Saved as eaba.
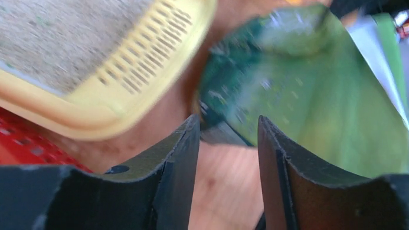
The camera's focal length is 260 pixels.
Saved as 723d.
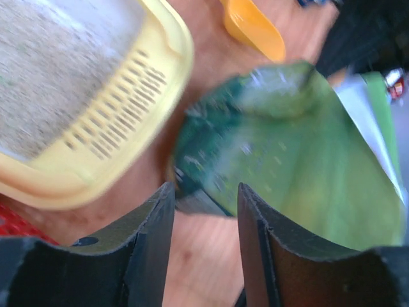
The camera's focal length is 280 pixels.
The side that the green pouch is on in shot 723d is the right.
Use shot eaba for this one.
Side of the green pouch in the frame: right.
